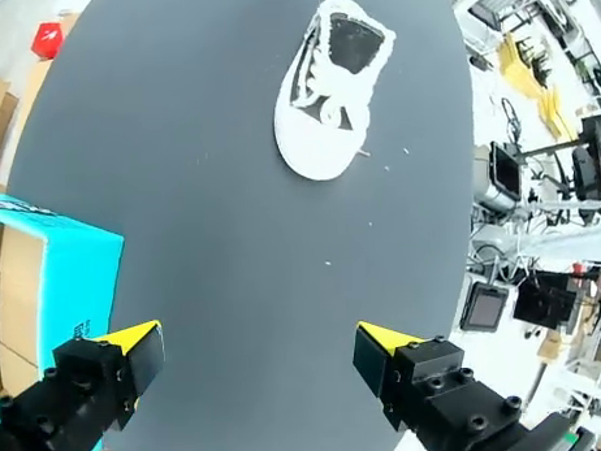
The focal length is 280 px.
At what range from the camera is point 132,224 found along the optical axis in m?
0.267

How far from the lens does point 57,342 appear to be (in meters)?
0.142

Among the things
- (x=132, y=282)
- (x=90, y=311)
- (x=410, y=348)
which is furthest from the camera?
(x=132, y=282)

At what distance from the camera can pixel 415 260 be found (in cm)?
34.5

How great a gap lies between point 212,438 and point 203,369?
4.71 inches

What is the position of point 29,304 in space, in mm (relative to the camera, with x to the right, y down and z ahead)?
(-189, 57, 117)

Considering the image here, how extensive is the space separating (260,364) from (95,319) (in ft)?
0.646

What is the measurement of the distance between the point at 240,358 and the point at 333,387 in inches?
5.23

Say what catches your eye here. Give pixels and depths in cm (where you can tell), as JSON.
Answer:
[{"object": "shoe", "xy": [332, 86], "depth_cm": 24.3}, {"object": "shoebox", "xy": [4, 316]}]

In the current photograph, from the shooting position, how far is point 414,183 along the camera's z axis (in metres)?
0.347

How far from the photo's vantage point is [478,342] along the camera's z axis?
4.413 feet

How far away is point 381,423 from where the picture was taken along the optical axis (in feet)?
1.097

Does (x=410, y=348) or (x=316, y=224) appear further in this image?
(x=316, y=224)

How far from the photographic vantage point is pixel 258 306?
0.975 ft

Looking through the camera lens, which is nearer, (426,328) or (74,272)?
(74,272)

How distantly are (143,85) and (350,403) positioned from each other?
506 millimetres

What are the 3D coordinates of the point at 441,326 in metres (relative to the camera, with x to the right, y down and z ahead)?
(0.218, 0.149, 0.357)

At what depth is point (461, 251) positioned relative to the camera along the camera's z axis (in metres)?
0.367
